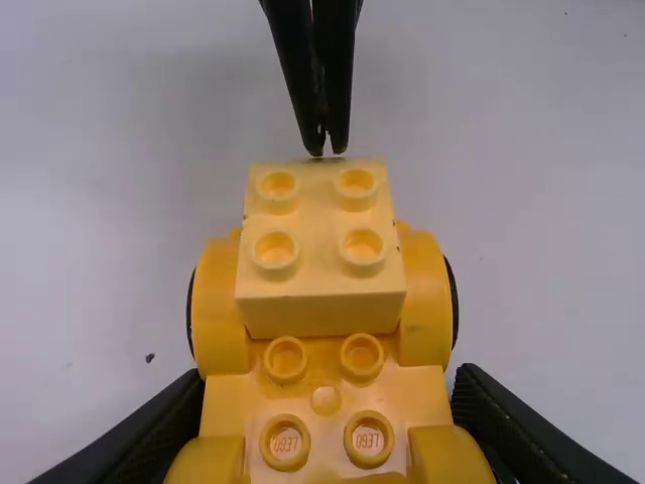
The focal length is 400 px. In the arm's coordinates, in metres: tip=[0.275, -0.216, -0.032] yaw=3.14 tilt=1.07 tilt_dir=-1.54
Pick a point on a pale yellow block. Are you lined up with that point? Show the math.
Pale yellow block: pixel (320, 237)
Spot straight below the gripper: (333, 388)
Error right in the image ≈ -0.001 m
Error up in the image ≈ 0.022 m
Image right, in the arm's axes = (cos(yaw), sin(yaw)) = (cos(3.14), sin(3.14)) = (-1.000, 0.002)
Image up, in the arm's axes = (-sin(yaw), cos(yaw)) = (-0.002, -1.000)
Move = error right × image right + error up × image up = -0.001 × (-1.000, 0.002) + 0.022 × (-0.002, -1.000) = (0.001, -0.022) m
Goal = tip + move = (0.275, -0.216) + (0.001, -0.022) = (0.276, -0.238) m
Distance to move = √(0.001² + (-0.022)²) = 0.022 m
Lined up (within 0.02 m)? 0.022 ≥ 0.02, so no
